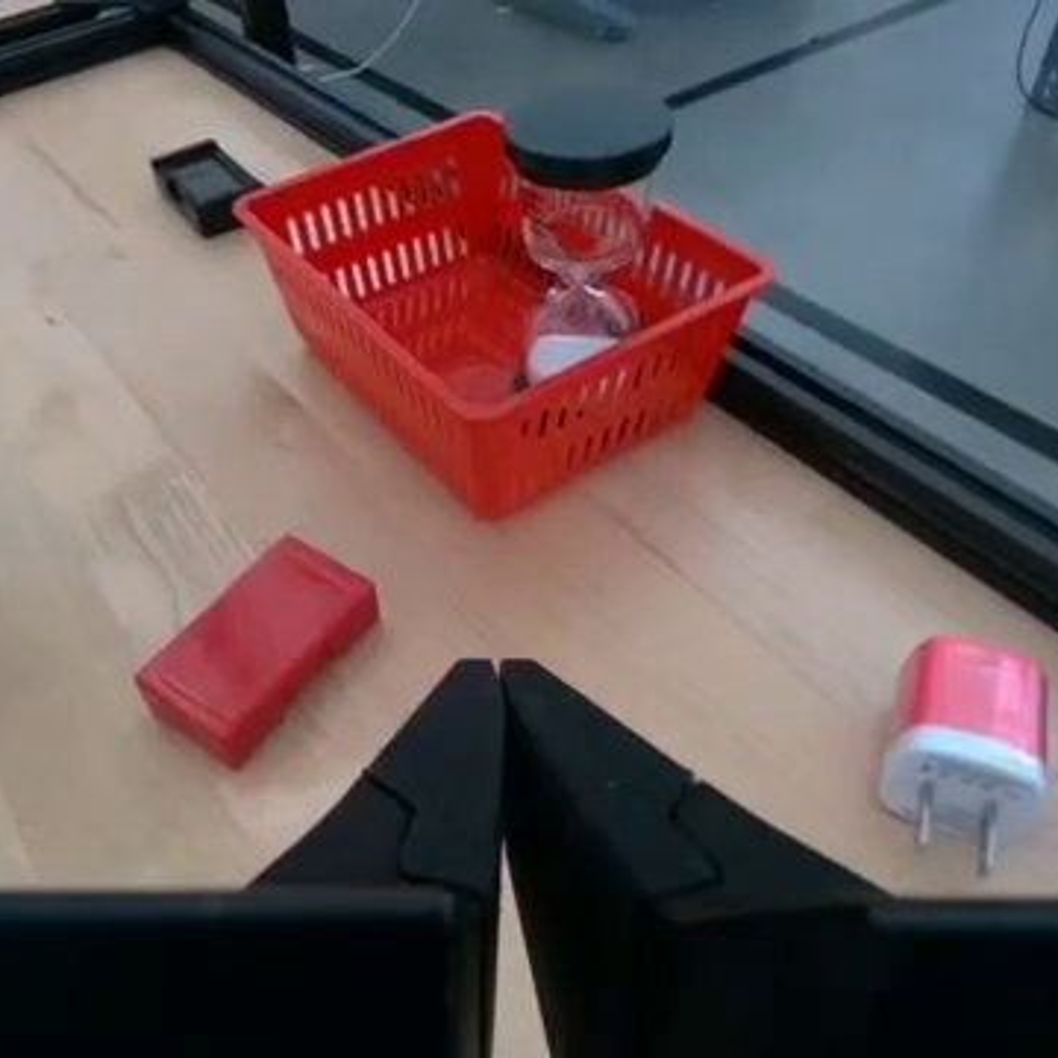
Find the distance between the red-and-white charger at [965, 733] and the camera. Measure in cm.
20.4 centimetres or so.
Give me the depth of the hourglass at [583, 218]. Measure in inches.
Maybe 10.6 inches.
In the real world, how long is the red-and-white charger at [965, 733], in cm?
It comes to about 4.3 centimetres.
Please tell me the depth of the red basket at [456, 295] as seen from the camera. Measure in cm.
Somewhere near 38.2 centimetres.
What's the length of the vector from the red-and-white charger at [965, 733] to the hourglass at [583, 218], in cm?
~16.3 centimetres
